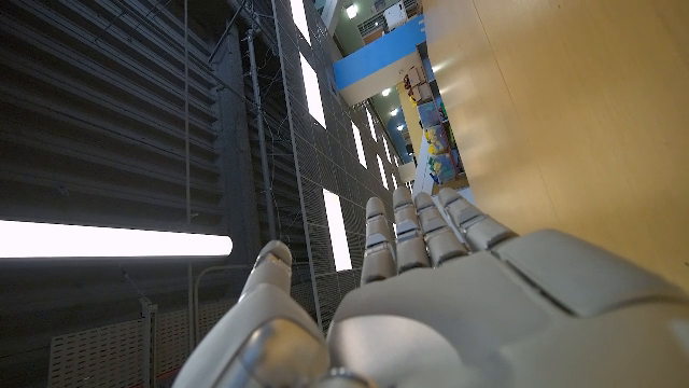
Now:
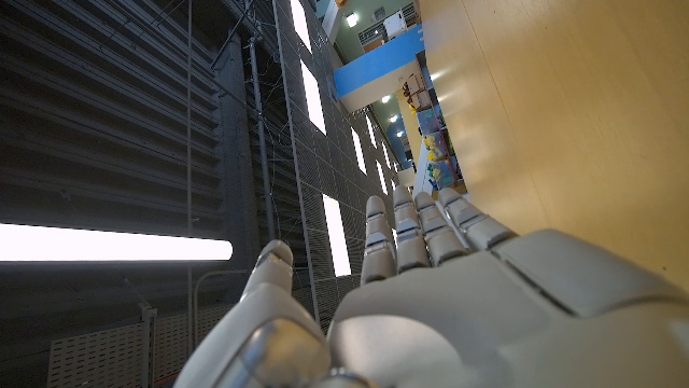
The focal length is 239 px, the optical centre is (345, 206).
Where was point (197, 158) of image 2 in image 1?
[196, 153]
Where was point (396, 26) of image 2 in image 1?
[397, 17]
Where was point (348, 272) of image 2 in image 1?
[349, 266]
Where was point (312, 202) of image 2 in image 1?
[312, 196]
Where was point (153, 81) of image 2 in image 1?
[150, 75]
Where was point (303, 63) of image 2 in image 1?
[302, 55]
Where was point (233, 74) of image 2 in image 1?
[231, 68]
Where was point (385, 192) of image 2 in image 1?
[386, 185]
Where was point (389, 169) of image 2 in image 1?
[389, 163]
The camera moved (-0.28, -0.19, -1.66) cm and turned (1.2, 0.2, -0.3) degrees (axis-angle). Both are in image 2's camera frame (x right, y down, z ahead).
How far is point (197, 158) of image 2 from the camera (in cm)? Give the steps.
In image 1: (196, 153)
Lens distortion: small
Corrected for the turn = (196, 153) rotated by (-1.2, -0.2, 0.3) degrees = (196, 157)
Parallax in x = 196 - 197 = -1 px, too small to triangulate
Depth by eye ≈ 264.7 cm
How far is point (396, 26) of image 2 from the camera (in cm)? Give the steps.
In image 1: (397, 17)
Lens distortion: small, but non-square pixels can throw off triangulation
Depth by eye ≈ 553.6 cm
